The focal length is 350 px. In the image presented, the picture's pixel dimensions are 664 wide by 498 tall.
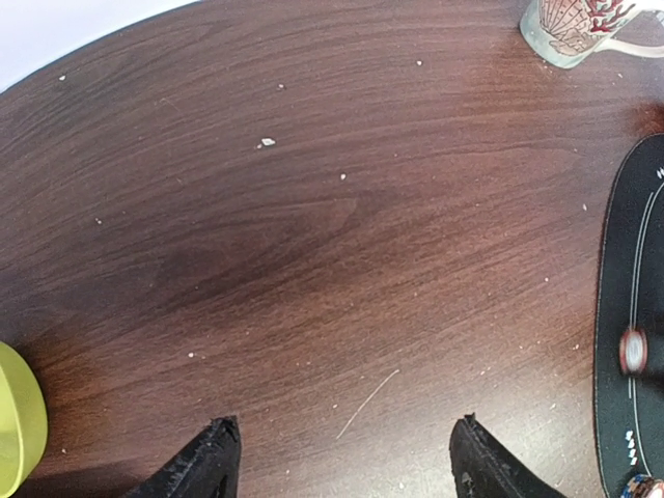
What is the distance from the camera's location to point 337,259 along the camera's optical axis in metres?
0.21

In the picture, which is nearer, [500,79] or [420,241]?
[420,241]

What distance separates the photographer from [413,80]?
23.9 centimetres

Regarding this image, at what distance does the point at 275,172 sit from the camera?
0.702ft

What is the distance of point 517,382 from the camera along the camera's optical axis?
0.21 meters

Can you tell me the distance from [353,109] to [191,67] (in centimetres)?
13.0

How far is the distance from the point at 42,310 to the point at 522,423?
343 mm

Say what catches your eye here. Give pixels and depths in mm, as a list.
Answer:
- mug [571, 26]: 213 mm

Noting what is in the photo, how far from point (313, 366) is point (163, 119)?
0.20 metres

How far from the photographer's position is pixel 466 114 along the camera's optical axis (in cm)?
23.9

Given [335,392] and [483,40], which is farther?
[483,40]

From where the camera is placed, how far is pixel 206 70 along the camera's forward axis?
224 mm

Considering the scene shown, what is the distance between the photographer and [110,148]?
205 millimetres

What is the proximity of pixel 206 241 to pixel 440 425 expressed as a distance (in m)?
0.18

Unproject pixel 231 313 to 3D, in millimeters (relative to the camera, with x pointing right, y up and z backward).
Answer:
(-64, -32, -196)

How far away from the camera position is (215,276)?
19.8 cm

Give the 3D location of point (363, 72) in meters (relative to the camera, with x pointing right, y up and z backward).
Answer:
(0.016, 0.140, -0.236)

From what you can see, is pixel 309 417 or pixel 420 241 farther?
pixel 420 241
